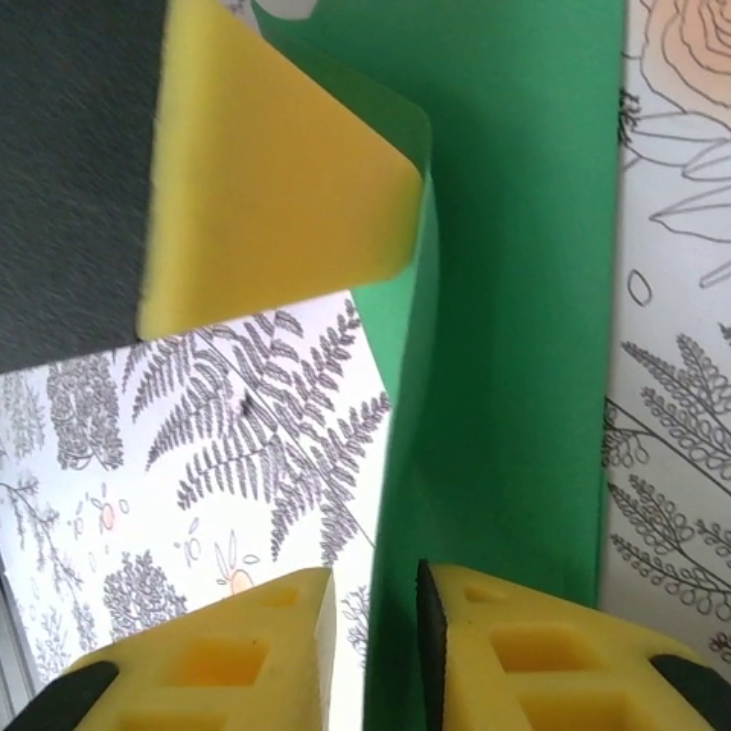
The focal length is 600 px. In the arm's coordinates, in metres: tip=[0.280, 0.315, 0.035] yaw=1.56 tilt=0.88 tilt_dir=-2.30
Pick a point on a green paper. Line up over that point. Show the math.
Green paper: at (495, 494)
Going straight down, the gripper lands at: (401, 584)
Offset right in the picture: about 0.009 m
Offset up in the picture: about 0.014 m
Picture right, in the arm's axes = (cos(yaw), sin(yaw)) = (cos(1.56), sin(1.56)) = (0.011, 1.000)
Picture up, in the arm's axes = (-sin(yaw), cos(yaw)) = (-1.000, 0.011)
Move = offset right * picture right + offset up * picture up = 0.009 * (0.011, 1.000) + 0.014 * (-1.000, 0.011) = (-0.014, 0.009) m
Goal = tip + move = (0.280, 0.315) + (-0.014, 0.009) = (0.266, 0.324) m
Distance to move = sqrt((-0.014)^2 + 0.009^2) = 0.017 m
Lined up before the move (within 0.02 m)? 0.017 < 0.02, so yes
